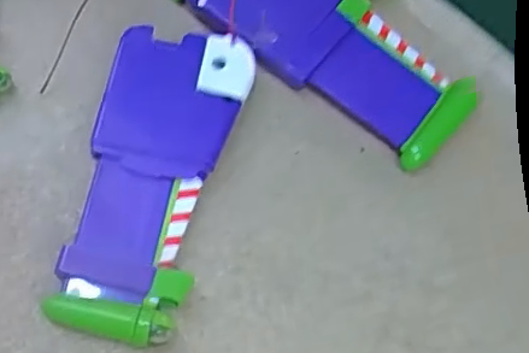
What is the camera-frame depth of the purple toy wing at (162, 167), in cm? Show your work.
Edges: (199, 35), (107, 339)
Physical size parallel to the image plane: about 11.6 cm
Size in pixels = sqrt((199 - 107)^2 + (339 - 35)^2) = 318 px
Focal length: about 670 px
Distance = focal length * physical size / size in pixels = 670 * 11.6 / 318 = 24.4 cm
